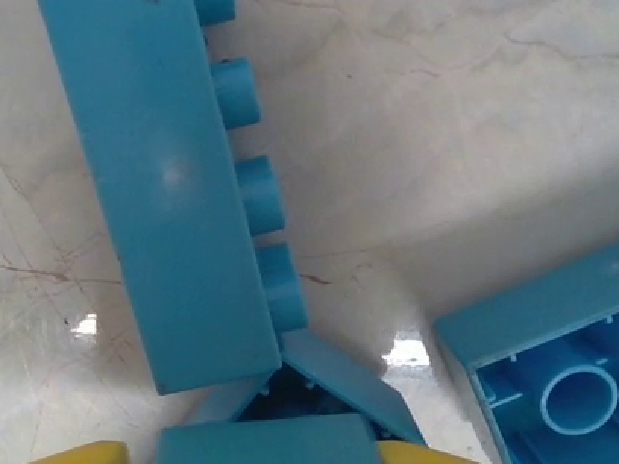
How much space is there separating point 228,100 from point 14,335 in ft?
0.23

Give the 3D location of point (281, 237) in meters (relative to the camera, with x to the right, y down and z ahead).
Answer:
(-0.006, 0.001, 0.114)

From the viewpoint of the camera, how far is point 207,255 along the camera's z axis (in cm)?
8.1

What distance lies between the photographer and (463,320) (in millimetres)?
114

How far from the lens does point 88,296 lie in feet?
0.37

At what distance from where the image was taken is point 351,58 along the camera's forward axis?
0.354 ft

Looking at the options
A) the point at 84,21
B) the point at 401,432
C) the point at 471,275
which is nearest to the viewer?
the point at 84,21

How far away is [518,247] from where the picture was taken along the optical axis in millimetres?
120

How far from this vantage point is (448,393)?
12.6 centimetres

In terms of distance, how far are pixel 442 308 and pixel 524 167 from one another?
31mm

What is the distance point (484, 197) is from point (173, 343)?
0.216ft

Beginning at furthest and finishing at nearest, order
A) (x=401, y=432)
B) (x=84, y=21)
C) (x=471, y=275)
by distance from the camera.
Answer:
1. (x=471, y=275)
2. (x=401, y=432)
3. (x=84, y=21)

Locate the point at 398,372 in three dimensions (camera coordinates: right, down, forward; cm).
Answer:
(1.8, 2.9, 12.4)

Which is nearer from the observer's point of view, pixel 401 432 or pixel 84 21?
pixel 84 21

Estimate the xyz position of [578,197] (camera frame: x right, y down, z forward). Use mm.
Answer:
(51, -6, 119)

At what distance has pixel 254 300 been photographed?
0.08 meters

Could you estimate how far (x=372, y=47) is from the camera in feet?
0.35

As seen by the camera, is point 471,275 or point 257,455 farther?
point 471,275

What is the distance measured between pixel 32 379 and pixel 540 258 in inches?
4.12

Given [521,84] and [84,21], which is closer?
[84,21]

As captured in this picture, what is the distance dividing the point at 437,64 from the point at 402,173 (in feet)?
0.07

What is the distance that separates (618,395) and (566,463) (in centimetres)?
1.6

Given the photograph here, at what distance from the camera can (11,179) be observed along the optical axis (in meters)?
0.11
